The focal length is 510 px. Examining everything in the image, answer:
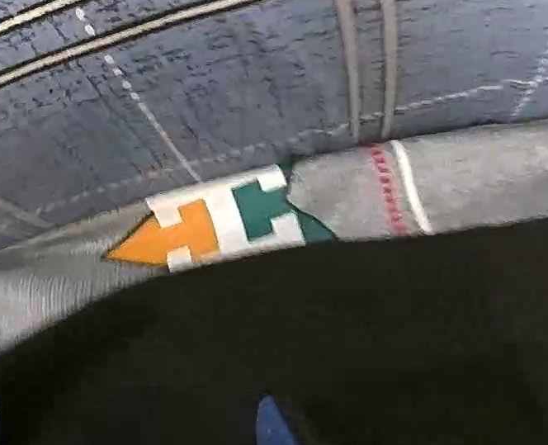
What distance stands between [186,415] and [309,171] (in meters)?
0.113

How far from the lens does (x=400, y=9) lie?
151mm

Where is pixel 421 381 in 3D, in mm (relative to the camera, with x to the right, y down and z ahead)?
(48, 46, 147)

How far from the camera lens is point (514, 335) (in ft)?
0.501

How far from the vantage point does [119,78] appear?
0.145 meters

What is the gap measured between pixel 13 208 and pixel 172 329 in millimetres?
84

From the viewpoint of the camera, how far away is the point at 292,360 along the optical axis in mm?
155

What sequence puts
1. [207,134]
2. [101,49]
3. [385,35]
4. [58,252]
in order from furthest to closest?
1. [58,252]
2. [207,134]
3. [385,35]
4. [101,49]

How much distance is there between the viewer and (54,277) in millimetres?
201

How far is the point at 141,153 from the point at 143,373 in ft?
0.261

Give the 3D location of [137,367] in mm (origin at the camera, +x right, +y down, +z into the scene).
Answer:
(-43, 47, 155)

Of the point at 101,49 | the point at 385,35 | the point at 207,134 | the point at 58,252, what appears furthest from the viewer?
the point at 58,252

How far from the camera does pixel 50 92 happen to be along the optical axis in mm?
141

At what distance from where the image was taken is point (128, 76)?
0.479 feet

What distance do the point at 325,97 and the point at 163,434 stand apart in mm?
125

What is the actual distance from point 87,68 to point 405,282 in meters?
0.123

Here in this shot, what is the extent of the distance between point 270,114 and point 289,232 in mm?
51

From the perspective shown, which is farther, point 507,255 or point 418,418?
point 507,255

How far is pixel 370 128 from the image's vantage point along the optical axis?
20.4 centimetres

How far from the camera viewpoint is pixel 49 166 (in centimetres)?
16.9

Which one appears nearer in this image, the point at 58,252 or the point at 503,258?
the point at 503,258

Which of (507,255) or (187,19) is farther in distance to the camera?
(507,255)

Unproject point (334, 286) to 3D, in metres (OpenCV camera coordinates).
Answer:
(0.021, 0.021, 0.172)
